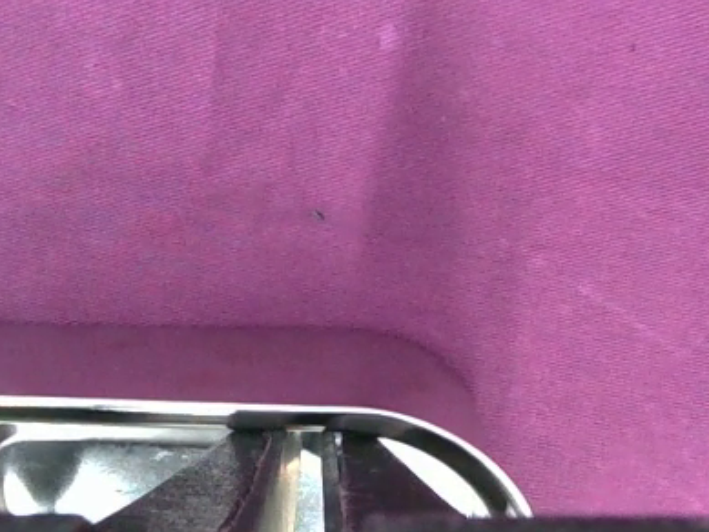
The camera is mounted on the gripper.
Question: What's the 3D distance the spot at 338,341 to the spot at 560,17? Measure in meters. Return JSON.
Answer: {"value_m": 0.071}

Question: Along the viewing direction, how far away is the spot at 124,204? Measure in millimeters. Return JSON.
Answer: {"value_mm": 141}

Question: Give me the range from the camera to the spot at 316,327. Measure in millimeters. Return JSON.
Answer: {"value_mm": 147}

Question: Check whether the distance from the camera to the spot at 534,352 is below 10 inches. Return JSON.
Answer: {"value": true}

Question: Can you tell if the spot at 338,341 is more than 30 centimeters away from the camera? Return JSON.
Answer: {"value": false}

